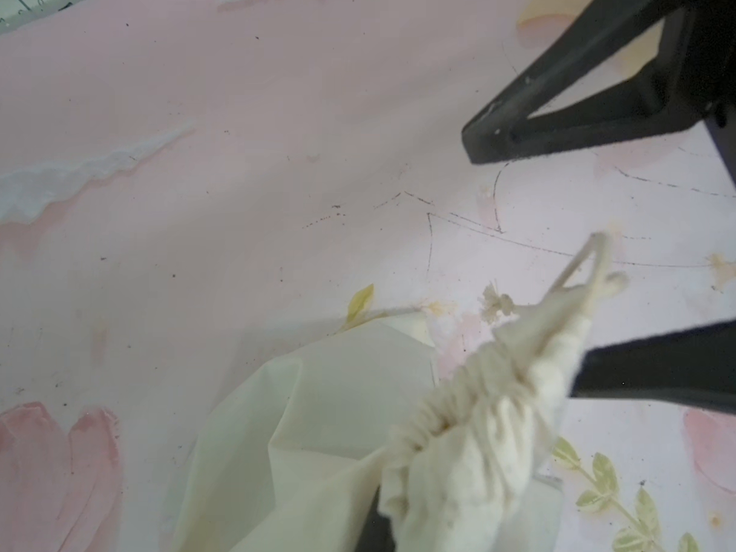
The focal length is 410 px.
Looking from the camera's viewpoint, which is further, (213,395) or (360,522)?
(213,395)

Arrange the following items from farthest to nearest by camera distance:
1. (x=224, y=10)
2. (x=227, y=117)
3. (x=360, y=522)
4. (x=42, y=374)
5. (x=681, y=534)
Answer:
(x=224, y=10), (x=227, y=117), (x=42, y=374), (x=681, y=534), (x=360, y=522)

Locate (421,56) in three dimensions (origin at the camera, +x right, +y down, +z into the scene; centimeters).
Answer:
(4.7, -17.4, 34.2)

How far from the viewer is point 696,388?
0.231ft

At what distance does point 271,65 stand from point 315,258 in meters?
0.16

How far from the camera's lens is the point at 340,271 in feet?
0.99

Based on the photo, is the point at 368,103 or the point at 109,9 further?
the point at 109,9

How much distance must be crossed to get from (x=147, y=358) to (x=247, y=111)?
190mm

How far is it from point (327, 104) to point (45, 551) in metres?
0.34

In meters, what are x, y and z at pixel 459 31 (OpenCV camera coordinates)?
(0.080, -0.198, 0.345)

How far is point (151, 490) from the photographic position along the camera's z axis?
277 mm

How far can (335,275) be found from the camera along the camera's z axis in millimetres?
302

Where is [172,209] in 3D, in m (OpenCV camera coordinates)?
(-0.144, -0.047, 0.325)

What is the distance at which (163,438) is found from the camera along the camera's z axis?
285mm

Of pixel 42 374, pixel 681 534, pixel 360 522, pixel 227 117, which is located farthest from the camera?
pixel 227 117

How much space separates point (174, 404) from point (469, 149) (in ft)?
0.84

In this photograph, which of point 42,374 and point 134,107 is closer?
point 42,374

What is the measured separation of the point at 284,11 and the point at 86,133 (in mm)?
185

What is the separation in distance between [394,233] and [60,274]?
0.792 ft

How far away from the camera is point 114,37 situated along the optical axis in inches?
14.48

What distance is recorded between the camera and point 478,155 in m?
0.13

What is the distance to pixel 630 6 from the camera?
0.09 m

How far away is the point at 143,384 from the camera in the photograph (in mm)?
294
